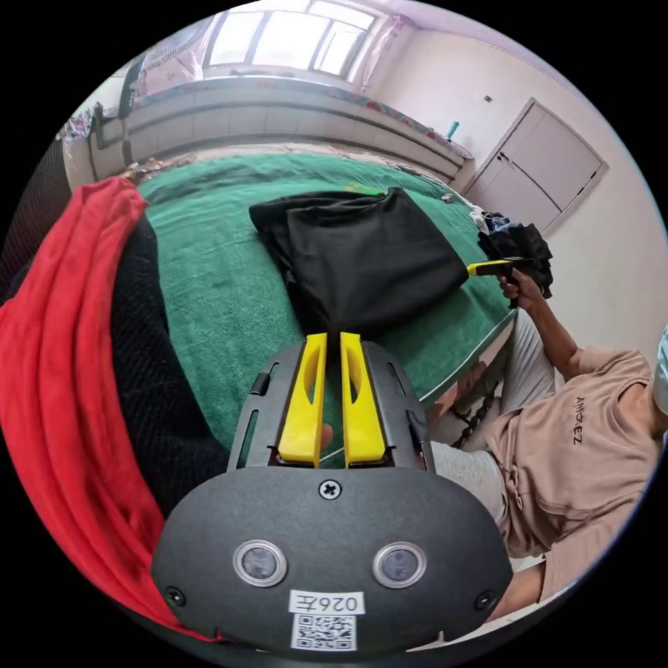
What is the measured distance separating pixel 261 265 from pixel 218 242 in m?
0.095

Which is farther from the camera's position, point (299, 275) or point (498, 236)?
point (498, 236)

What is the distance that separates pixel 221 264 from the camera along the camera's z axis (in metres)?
0.254

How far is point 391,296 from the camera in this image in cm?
27.4

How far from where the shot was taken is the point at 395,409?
0.077 metres

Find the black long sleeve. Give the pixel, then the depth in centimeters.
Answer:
[369,257], 29.2 centimeters

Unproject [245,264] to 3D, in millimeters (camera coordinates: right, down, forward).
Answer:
(-140, -117, 266)

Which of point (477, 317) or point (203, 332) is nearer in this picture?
point (203, 332)

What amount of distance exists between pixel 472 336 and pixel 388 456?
399mm

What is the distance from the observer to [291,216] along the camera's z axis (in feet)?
0.947

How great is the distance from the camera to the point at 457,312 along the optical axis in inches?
14.45

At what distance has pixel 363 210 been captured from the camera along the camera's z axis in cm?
34.0

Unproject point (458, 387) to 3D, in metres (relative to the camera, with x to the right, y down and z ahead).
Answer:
(0.227, 0.087, 0.321)

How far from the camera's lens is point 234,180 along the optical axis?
35.0 centimetres

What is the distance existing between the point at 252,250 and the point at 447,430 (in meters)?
0.894

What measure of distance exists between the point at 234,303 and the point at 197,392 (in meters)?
0.123

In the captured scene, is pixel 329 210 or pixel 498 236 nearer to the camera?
pixel 329 210

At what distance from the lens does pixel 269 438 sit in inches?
2.56
